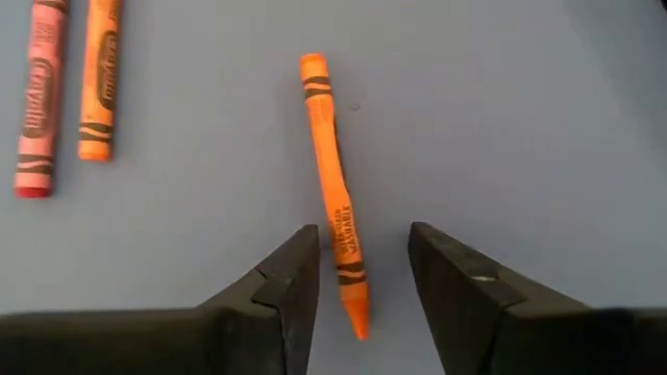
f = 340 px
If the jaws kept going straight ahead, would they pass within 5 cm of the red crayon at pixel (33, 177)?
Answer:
no
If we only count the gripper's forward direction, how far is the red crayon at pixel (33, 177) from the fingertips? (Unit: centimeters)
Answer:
1.3 cm
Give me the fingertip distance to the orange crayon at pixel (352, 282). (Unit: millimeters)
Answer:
13 mm
